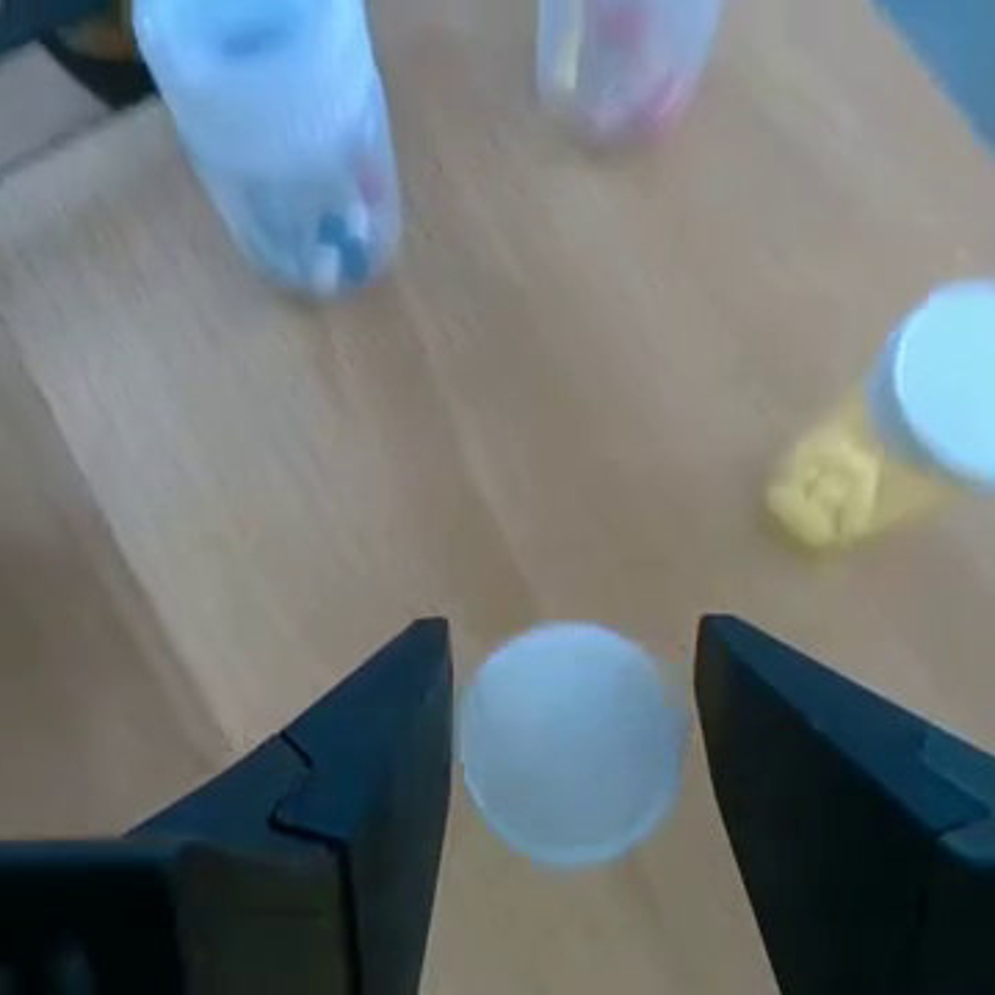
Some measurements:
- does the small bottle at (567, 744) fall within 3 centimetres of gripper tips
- Yes.
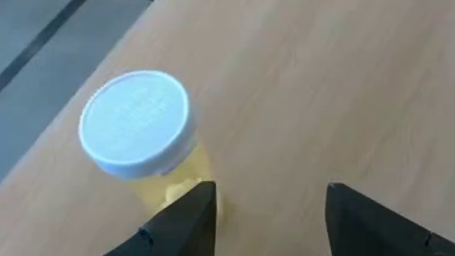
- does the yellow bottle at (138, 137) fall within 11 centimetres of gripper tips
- Yes.
